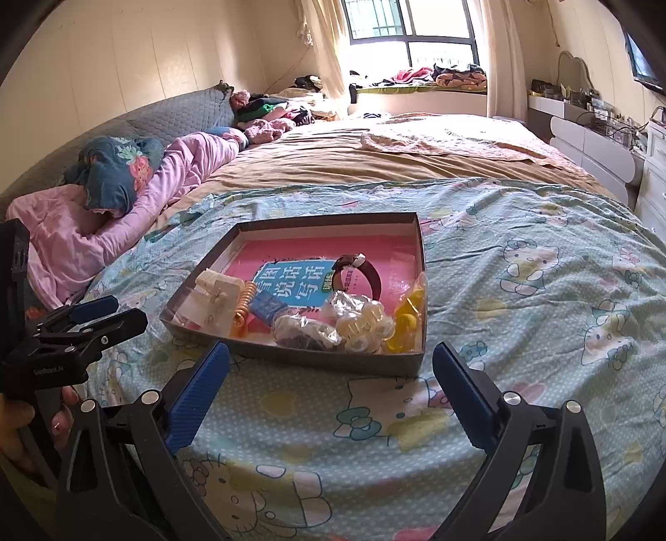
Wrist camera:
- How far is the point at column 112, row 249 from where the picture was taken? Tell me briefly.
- About 505 mm from the camera.
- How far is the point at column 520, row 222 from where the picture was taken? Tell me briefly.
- About 327 mm from the camera.
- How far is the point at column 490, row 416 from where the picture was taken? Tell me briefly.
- About 59 mm from the camera.
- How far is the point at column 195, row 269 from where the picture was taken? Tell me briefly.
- About 341 mm from the camera.
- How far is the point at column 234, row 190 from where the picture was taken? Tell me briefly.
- About 739 mm from the camera.
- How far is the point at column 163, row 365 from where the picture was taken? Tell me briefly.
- About 251 mm from the camera.
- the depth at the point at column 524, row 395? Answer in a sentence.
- The depth is 151 mm.
